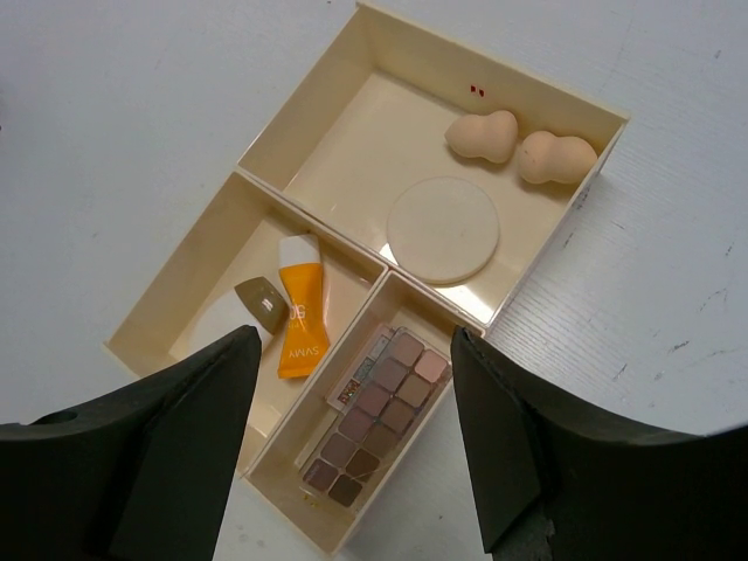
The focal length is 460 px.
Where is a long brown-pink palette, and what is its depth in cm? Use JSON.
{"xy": [409, 374], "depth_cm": 32.3}
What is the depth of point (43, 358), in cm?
42.8
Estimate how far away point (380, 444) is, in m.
0.322
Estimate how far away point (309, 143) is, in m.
0.402
